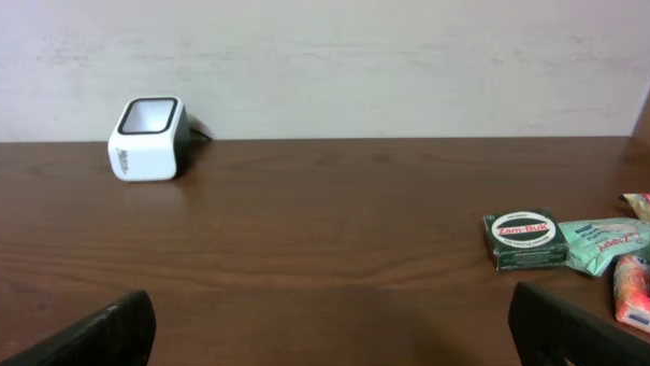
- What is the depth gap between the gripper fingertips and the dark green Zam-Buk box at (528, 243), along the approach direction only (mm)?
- 212 millimetres.
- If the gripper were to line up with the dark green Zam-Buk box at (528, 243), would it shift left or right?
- Right.
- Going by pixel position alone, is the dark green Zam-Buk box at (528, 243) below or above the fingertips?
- Above.
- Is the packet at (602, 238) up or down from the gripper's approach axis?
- Down.
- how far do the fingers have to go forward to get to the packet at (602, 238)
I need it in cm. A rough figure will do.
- 22 centimetres.
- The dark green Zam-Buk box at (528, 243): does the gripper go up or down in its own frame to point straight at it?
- Down.
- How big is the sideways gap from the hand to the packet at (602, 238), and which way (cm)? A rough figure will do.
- Right by 27 centimetres.
